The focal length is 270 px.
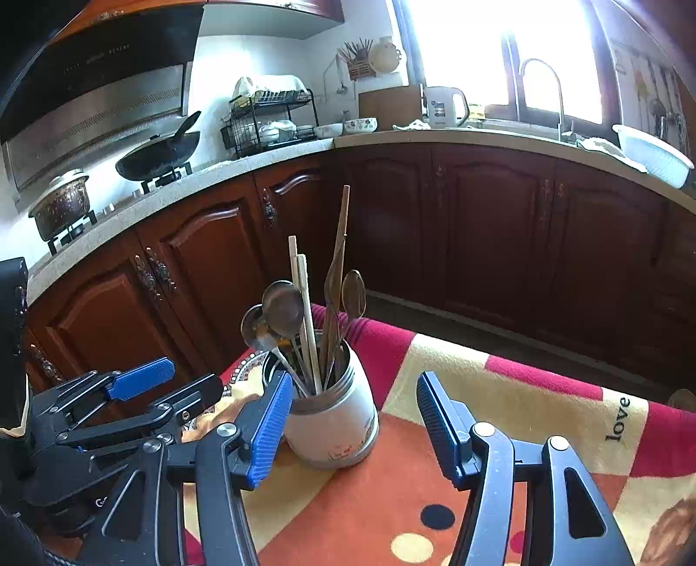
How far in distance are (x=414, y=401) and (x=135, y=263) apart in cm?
69.4

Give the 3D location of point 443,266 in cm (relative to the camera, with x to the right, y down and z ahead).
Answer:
(36.0, -16.4, 98.4)

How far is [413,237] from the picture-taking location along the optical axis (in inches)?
38.86

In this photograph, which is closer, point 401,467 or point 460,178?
point 401,467

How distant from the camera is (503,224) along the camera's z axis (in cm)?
74.0

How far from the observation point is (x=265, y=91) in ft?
2.95

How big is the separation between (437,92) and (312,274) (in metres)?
1.01

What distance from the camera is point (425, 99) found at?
101.6 centimetres

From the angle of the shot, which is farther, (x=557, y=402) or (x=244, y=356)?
(x=244, y=356)

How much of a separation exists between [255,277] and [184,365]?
371 mm

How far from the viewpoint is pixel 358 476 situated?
24.5 centimetres

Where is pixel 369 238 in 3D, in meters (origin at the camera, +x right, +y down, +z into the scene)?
(0.083, -0.298, 1.119)

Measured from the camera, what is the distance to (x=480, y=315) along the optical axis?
0.99 metres

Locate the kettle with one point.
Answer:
[446,107]

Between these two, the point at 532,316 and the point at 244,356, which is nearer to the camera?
the point at 244,356

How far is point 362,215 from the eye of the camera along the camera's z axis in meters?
1.07

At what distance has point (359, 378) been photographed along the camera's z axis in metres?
0.22

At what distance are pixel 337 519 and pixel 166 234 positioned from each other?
0.72 m
